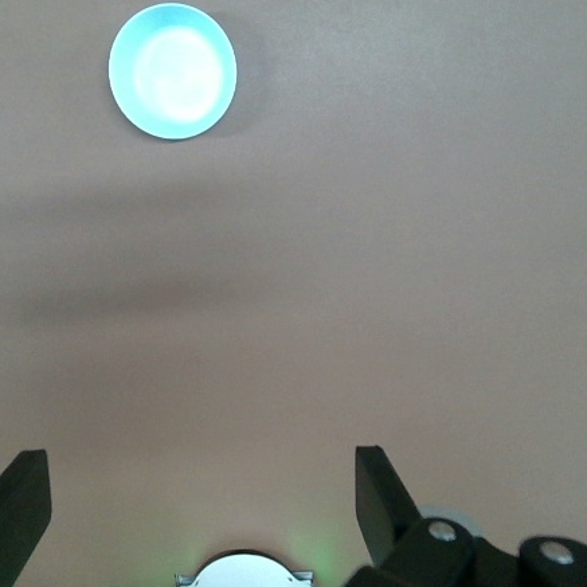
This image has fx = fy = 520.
Q: Tell me whether the light blue bowl at (172, 63) is left or right of the end effector.
A: Left
Q: What's the approach-axis offset to the light blue bowl at (172, 63) from the fingertips, in millimetres? No need to be exact.
A: 383 mm
